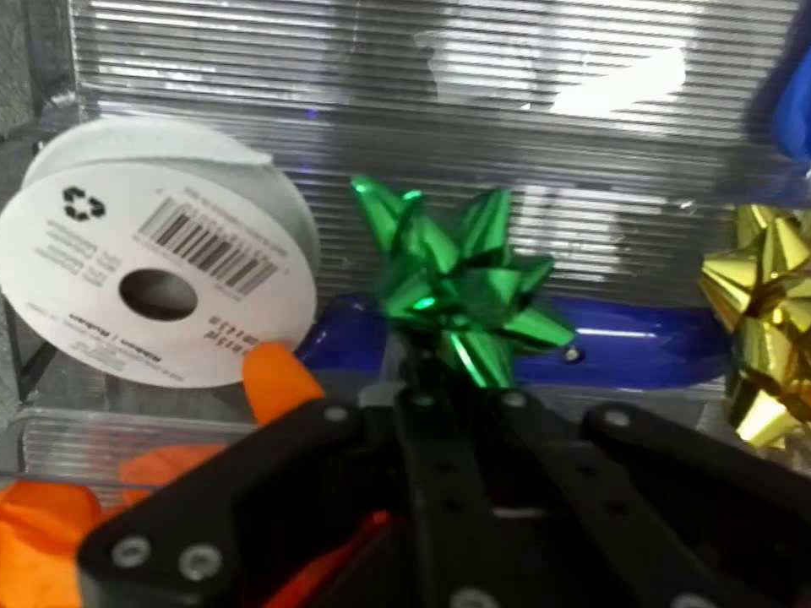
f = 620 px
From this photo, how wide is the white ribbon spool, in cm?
7.4
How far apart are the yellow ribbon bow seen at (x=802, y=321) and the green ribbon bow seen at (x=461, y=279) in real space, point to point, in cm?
9.1
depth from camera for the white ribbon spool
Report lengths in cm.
15.6
